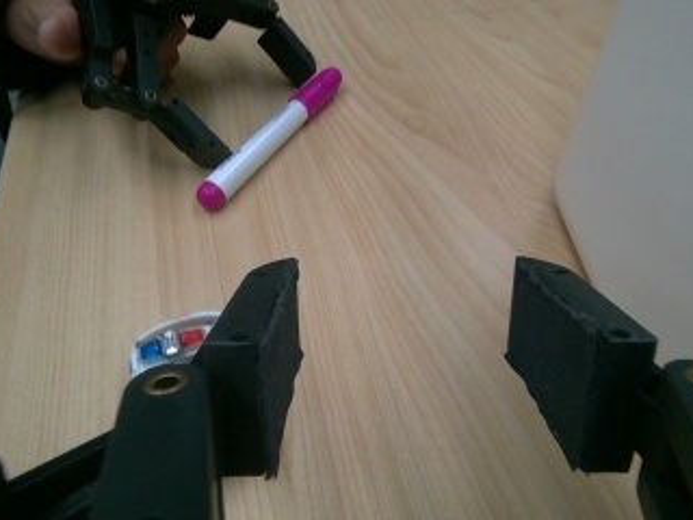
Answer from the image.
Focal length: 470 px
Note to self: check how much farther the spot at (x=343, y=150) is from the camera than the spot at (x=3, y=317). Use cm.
7 centimeters
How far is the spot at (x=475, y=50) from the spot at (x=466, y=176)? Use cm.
14 centimeters
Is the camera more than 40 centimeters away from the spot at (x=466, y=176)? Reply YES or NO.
NO
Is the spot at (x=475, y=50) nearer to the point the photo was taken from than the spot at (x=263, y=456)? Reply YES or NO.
NO
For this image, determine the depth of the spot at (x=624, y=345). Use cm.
7 centimeters
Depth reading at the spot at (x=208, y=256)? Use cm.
23 centimeters
